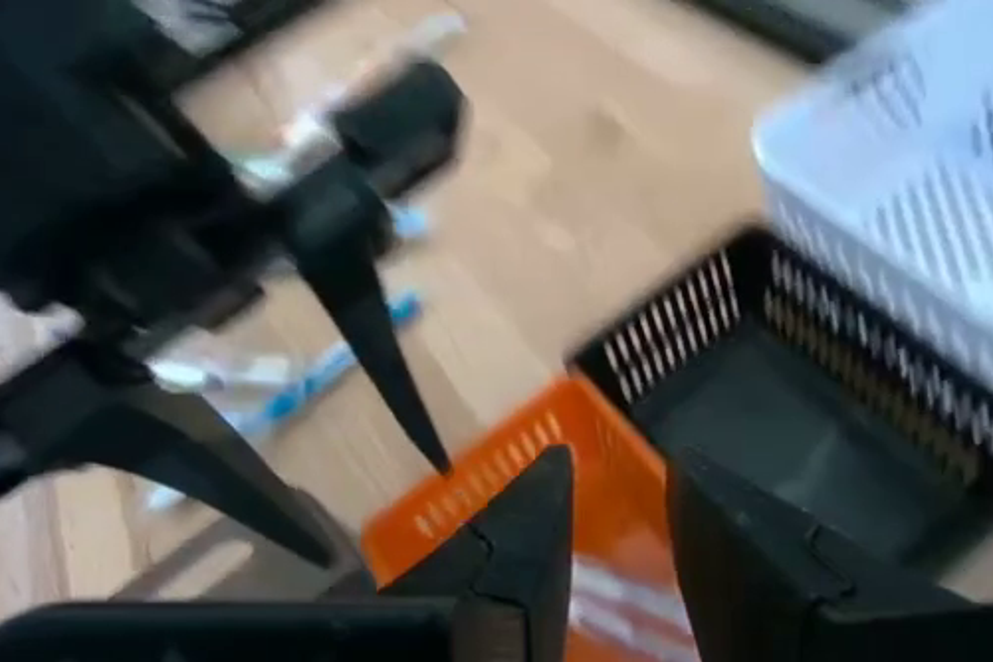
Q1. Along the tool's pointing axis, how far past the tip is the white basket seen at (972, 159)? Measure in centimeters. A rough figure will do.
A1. around 25 cm

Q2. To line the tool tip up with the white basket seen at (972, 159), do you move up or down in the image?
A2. up

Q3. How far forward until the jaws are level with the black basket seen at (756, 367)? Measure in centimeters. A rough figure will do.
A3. around 19 cm

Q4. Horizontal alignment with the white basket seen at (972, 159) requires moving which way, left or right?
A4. right

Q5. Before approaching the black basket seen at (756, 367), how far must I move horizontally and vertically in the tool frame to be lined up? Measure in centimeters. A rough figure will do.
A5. right 9 cm, then down 6 cm

